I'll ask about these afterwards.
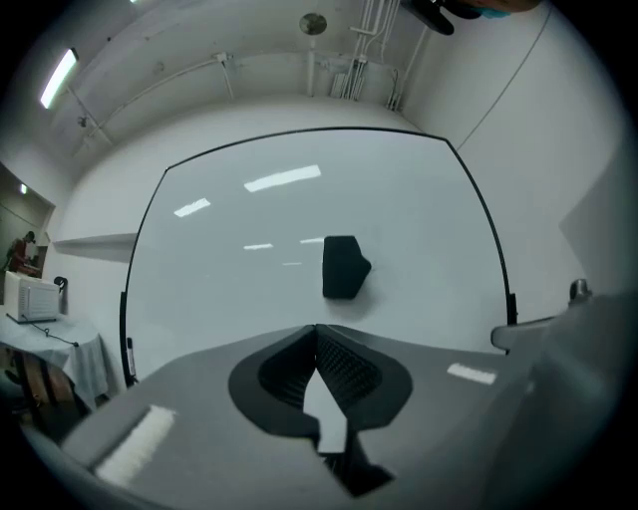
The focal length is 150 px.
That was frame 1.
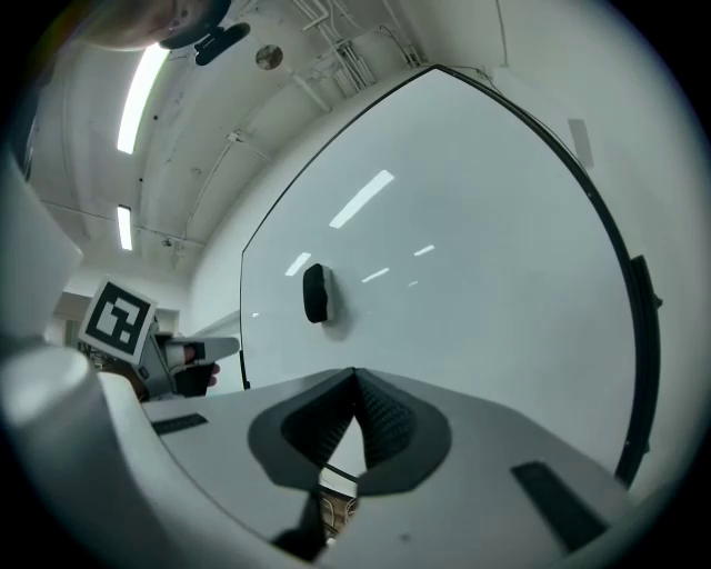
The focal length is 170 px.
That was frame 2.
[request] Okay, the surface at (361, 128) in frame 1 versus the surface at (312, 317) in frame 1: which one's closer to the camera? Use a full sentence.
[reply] Of the two, the surface at (361, 128) in frame 1 and the surface at (312, 317) in frame 1, the one nearest the camera is the surface at (312, 317) in frame 1.
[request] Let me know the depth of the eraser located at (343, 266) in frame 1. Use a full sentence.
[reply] Relative to the camera, the eraser located at (343, 266) in frame 1 sits at a depth of 22.9cm.
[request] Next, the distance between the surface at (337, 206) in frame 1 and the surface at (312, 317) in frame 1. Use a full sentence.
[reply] The 3D distance between the surface at (337, 206) in frame 1 and the surface at (312, 317) in frame 1 comes to 23.0cm.
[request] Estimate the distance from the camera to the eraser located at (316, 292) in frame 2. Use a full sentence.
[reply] Measured from the camera, the eraser located at (316, 292) in frame 2 is 30.6cm away.
